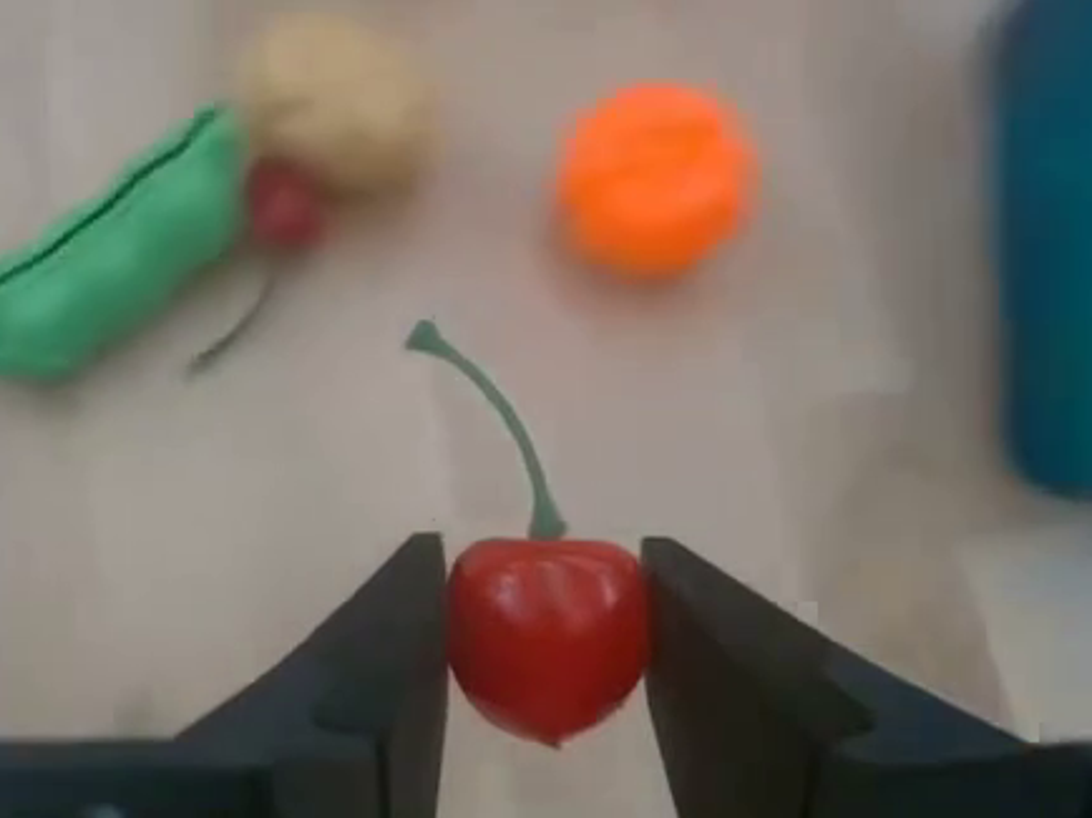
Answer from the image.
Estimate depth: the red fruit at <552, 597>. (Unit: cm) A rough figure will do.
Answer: 9 cm
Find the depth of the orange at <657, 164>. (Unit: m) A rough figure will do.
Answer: 0.21 m
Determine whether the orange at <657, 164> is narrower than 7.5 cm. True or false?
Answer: true
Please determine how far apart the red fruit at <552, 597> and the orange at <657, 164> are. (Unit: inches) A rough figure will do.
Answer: 6 in
